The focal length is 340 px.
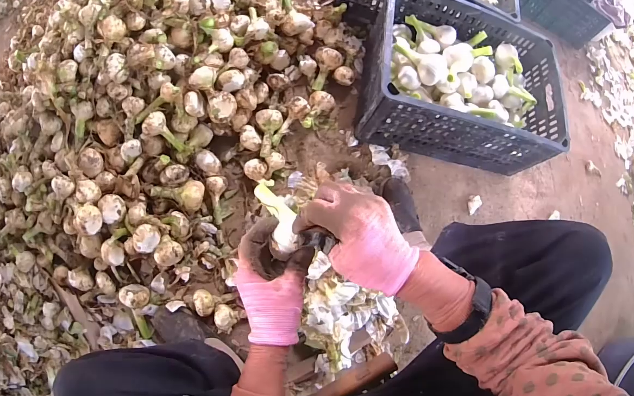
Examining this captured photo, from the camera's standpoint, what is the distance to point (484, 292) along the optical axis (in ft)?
0.979

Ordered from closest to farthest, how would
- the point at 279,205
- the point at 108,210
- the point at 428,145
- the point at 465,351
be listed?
the point at 465,351 < the point at 279,205 < the point at 108,210 < the point at 428,145

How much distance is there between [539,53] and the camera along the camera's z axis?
0.645 metres

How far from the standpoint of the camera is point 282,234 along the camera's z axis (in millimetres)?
359

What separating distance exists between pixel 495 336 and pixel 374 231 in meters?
0.164

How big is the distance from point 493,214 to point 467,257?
12.58 inches

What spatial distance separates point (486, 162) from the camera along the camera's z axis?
73.0 cm

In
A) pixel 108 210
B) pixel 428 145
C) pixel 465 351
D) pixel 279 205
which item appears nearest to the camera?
pixel 465 351

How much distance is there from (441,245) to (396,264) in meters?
0.317

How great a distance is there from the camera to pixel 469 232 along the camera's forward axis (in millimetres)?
537

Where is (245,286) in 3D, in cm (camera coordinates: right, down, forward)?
(-7.4, 9.4, 33.7)

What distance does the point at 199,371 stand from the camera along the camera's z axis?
0.424m

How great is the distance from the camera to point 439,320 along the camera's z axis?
0.298m

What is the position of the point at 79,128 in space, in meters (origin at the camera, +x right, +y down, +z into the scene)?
(-0.502, -0.134, 0.564)

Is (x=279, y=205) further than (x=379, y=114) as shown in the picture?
No

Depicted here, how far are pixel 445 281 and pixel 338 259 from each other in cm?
10.9

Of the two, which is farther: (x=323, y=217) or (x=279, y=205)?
(x=279, y=205)

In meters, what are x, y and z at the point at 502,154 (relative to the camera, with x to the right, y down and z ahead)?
(0.422, -0.088, 0.669)

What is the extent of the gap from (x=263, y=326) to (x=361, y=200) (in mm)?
162

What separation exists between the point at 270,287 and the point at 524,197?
2.491 ft

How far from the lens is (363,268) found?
0.301m

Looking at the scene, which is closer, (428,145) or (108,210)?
(108,210)

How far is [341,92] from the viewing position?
29.77 inches
